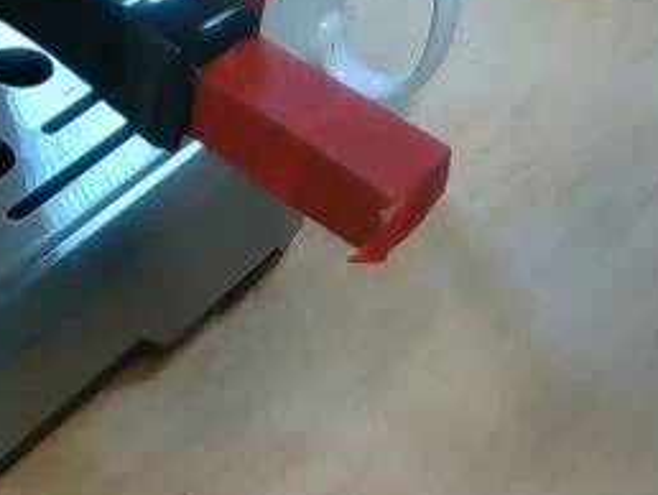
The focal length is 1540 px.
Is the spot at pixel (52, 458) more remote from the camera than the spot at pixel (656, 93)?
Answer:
No.
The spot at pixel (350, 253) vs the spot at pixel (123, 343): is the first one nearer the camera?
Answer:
No.
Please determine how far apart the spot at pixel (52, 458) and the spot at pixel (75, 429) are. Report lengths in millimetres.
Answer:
12mm.
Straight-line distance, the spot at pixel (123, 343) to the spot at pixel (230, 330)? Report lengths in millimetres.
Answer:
58mm.
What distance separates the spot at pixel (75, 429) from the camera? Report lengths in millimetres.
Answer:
423mm.
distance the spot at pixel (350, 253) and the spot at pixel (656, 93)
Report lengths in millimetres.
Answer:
160mm.
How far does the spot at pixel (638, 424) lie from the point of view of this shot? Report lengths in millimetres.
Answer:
460mm.
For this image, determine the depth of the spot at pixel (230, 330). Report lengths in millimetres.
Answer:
462mm.
